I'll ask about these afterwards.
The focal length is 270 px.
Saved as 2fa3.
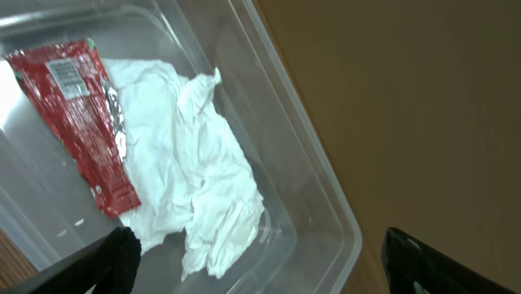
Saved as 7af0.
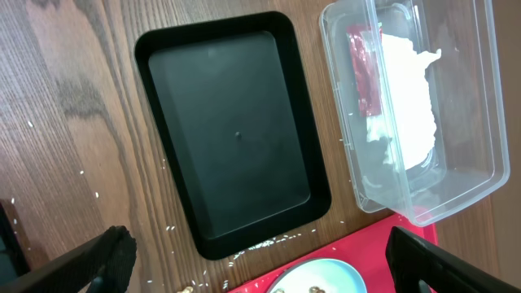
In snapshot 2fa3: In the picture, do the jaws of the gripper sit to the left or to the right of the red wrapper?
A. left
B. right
B
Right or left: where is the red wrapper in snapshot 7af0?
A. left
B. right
B
